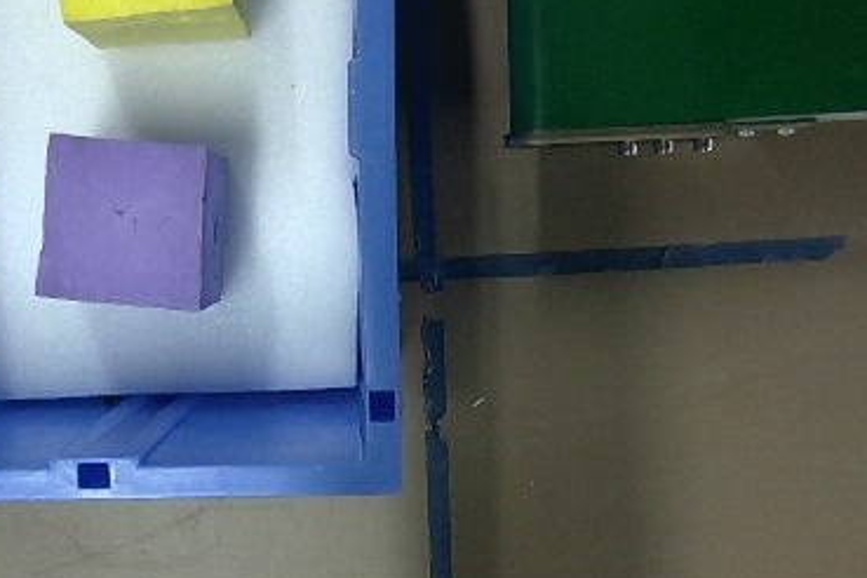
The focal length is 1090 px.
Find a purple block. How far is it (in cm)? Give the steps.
Location: (130, 219)
Edge pixels: (127, 307), (139, 141)
Span in pixels = √((139 − 127)² + (307 − 141)²) = 166 px
Real span ≈ 6.1 cm
Distance from the camera = focal length × real span ÷ span in pixels = 1090 × 6.1 ÷ 166 = 40.1 cm
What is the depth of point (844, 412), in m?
0.487
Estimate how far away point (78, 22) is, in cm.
38.9
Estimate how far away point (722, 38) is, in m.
0.399
